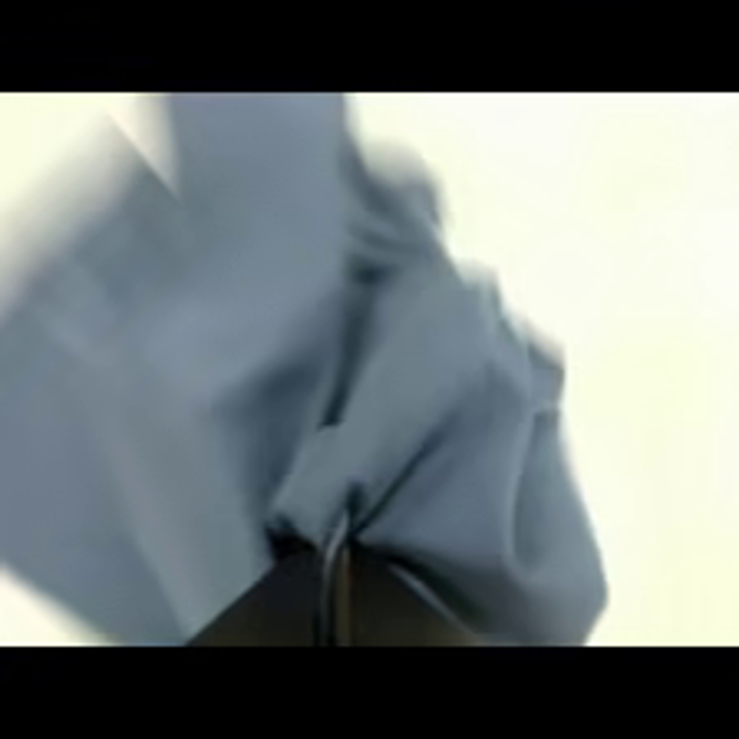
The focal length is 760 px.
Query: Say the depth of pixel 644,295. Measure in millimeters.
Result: I'd estimate 337 millimeters.
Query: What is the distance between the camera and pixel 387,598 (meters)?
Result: Estimated at 0.150 meters.
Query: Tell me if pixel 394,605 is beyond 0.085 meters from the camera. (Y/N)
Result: Y.
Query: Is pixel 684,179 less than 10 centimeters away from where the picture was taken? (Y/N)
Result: N.
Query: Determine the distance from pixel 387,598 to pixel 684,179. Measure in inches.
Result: Approximately 11.1 inches.
